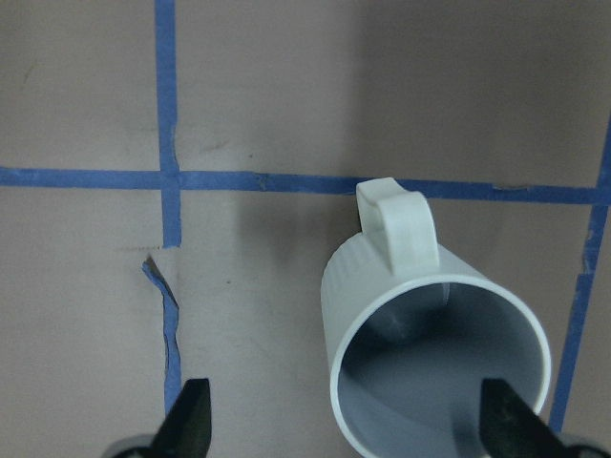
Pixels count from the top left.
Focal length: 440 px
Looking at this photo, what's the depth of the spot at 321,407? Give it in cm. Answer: 27.2 cm
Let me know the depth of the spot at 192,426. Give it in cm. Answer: 12.3 cm
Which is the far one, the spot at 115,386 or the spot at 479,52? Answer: The spot at 115,386
